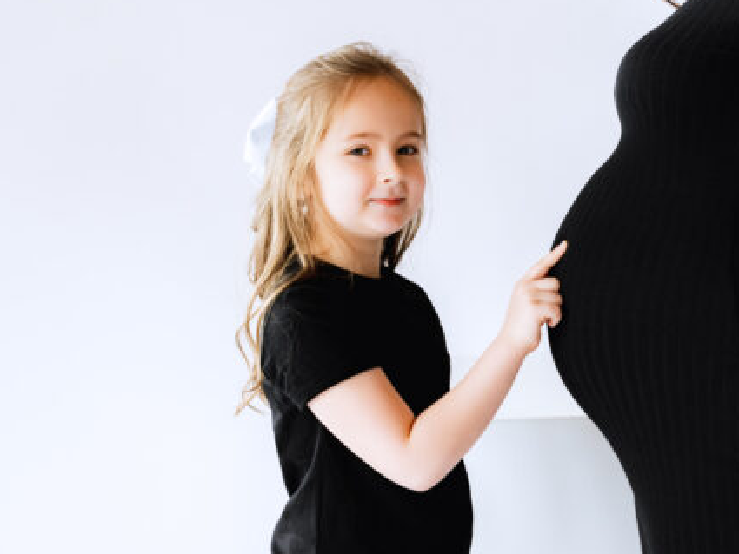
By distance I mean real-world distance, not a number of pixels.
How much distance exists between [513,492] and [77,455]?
913 mm

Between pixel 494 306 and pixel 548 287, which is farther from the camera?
pixel 494 306

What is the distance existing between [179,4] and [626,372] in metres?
1.35

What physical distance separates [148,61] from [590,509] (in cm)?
120

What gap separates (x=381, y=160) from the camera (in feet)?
3.50

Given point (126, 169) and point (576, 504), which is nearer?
point (576, 504)

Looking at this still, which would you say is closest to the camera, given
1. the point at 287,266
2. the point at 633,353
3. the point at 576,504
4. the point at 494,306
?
the point at 633,353

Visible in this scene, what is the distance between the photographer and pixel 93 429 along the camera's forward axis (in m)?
1.90

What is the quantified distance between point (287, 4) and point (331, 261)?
3.09ft

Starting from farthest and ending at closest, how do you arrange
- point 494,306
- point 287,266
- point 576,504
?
point 494,306
point 576,504
point 287,266

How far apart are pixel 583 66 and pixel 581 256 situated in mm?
1044

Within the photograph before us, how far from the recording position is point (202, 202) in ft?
6.23

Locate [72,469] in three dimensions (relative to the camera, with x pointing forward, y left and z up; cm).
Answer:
(191, 59, -38)

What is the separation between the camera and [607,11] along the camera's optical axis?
1.87 metres

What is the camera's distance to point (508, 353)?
37.2 inches

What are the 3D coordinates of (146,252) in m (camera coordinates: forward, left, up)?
(1.90, 0.45, 0.05)

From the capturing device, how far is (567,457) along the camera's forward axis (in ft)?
4.79

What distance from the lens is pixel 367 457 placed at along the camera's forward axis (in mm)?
1003

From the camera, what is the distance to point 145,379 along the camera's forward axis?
1.89 metres

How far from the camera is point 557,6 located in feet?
6.15

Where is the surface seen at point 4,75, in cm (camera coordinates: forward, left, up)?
(191, 74, 41)

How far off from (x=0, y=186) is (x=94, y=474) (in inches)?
24.1

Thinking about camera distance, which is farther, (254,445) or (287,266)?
(254,445)
